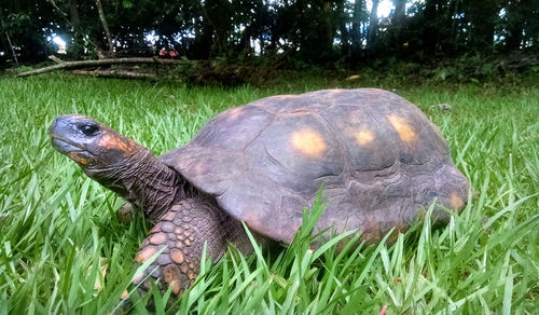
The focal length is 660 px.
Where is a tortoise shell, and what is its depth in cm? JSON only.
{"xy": [325, 153], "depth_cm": 73.5}
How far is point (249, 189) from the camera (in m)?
0.683
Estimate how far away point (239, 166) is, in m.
0.709
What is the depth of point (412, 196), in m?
0.769
